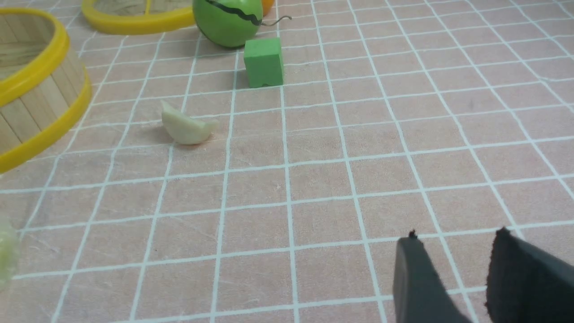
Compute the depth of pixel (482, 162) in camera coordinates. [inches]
12.2 in
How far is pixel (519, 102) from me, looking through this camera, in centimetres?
36.0 cm
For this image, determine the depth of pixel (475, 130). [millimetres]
338 mm
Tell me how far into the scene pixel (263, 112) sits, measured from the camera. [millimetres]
380 mm
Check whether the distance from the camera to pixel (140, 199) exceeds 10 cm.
yes
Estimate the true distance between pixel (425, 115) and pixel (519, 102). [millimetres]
84 mm
